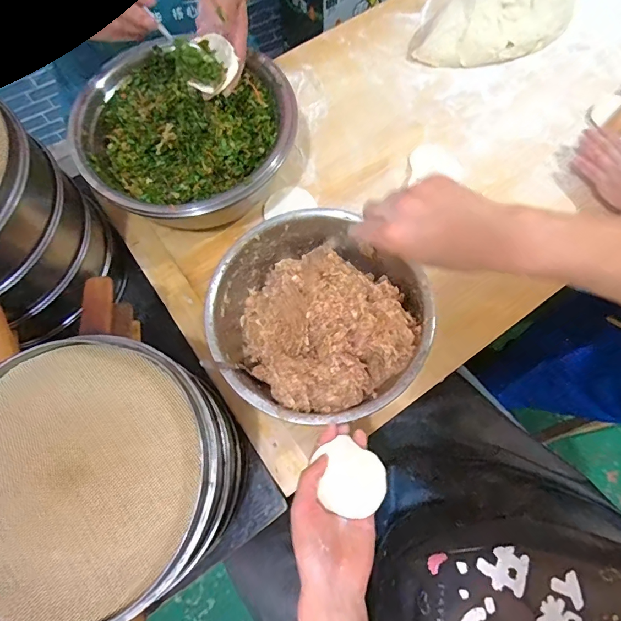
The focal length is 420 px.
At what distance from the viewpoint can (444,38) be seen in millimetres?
714

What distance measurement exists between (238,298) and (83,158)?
0.270m

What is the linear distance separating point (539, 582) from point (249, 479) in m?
0.347

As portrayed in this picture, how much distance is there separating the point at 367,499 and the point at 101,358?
292mm

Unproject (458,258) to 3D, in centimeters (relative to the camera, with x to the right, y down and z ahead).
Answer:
(11.5, -4.0, 32.9)

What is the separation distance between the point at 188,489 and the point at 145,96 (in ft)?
1.782

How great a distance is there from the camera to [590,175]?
63.4 centimetres

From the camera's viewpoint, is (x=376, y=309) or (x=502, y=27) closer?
(x=376, y=309)

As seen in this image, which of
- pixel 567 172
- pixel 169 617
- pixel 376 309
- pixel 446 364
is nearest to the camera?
pixel 376 309

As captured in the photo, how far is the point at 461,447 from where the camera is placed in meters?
0.538

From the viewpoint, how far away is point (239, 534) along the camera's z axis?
1.711 ft

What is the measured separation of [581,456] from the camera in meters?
1.218

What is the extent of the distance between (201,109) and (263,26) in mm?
827

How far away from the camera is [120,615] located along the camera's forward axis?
35.0cm

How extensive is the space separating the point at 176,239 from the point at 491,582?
1.818 ft

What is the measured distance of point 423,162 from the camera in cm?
66.5

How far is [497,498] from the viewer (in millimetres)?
431

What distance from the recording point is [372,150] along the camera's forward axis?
682 millimetres

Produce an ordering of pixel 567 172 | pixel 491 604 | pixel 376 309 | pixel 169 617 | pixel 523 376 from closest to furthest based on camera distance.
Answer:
1. pixel 491 604
2. pixel 376 309
3. pixel 567 172
4. pixel 523 376
5. pixel 169 617

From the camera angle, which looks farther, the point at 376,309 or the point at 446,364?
the point at 446,364

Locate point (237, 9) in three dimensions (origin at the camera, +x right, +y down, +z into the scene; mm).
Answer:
(-88, -360, 506)

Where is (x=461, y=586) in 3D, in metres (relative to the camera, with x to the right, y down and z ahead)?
(0.114, 0.208, 0.319)

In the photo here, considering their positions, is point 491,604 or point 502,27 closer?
point 491,604
